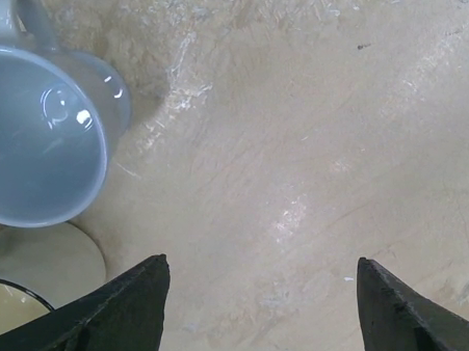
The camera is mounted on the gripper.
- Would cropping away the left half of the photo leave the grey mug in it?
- No.
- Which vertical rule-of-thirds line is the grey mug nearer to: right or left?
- Left.
